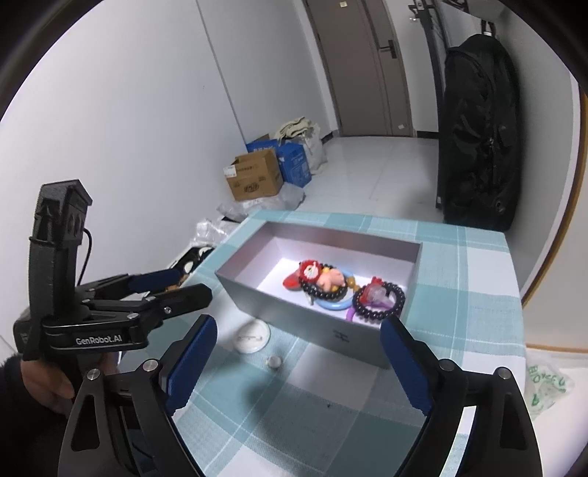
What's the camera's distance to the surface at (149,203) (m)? 0.867m
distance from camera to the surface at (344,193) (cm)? 128.5cm
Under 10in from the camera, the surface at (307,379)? Yes
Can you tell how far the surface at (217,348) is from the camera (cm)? 22.2cm
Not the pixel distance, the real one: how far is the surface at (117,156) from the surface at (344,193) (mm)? 1214mm
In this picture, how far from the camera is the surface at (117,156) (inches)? 26.5in
